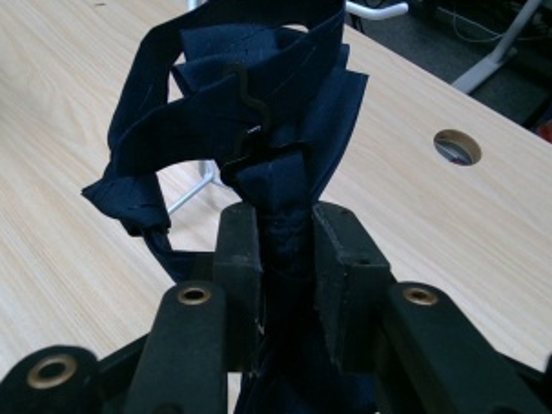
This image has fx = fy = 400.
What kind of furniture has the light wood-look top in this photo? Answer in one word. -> Table
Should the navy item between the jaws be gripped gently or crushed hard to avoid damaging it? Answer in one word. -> Gently
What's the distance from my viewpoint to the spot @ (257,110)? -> 0.093 metres
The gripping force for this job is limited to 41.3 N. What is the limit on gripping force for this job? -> The gripping force is limited to 41.3 N.
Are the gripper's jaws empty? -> No, the jaws are closed around some dark fabric.
